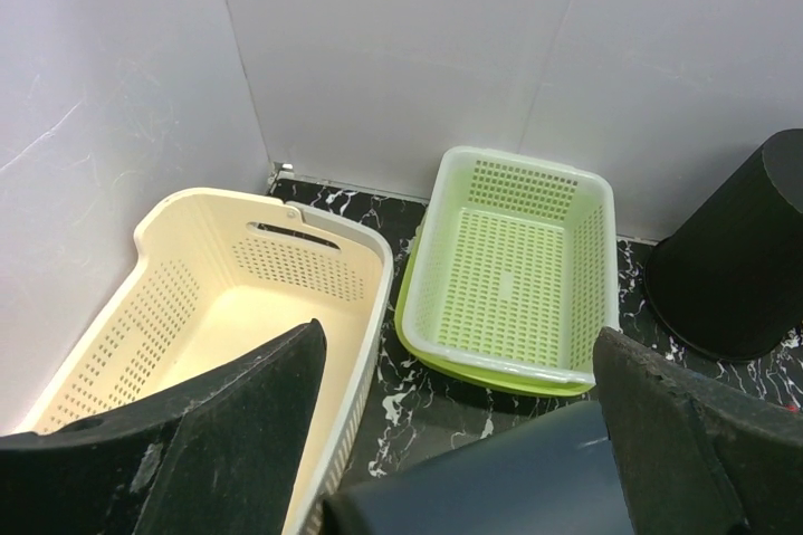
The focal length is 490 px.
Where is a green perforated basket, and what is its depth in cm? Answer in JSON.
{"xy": [509, 306], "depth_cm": 71.2}
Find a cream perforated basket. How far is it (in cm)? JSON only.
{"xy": [257, 264], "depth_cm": 62.3}
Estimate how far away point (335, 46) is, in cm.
63.4
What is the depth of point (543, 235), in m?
0.795
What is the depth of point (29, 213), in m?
0.379
